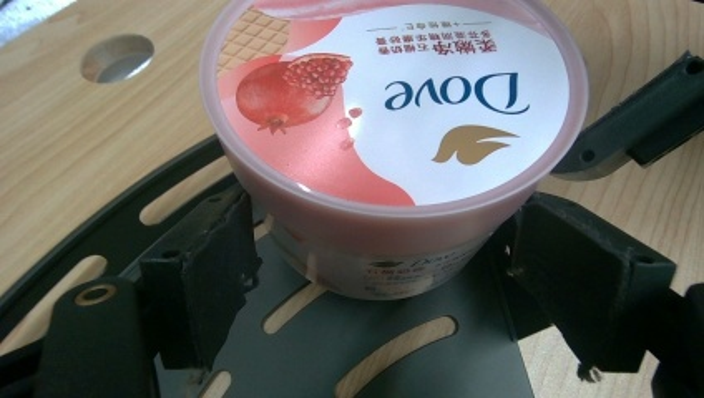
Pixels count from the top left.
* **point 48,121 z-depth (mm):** 219
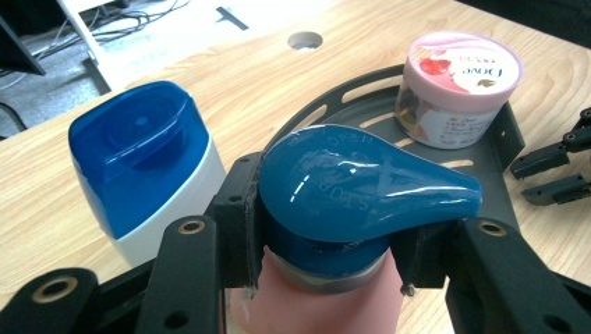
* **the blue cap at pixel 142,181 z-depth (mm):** 102
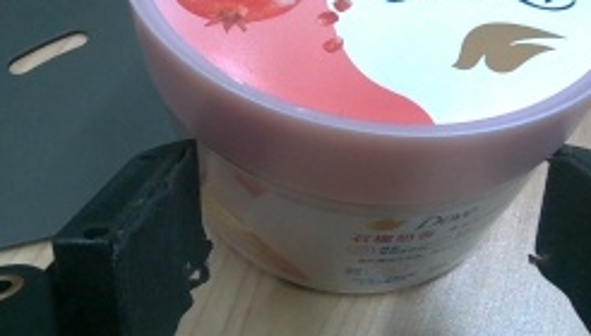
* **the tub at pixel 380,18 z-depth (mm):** 75
